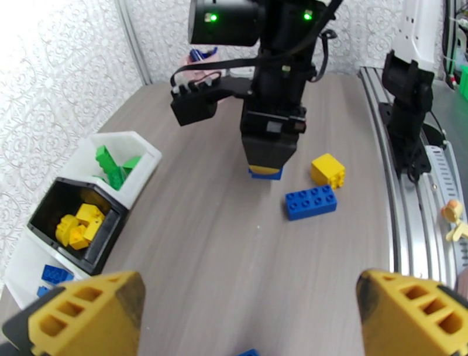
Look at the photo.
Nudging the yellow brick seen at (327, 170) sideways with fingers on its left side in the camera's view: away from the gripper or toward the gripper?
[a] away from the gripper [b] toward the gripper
a
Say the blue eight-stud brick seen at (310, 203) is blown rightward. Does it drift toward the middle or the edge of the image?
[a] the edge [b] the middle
a
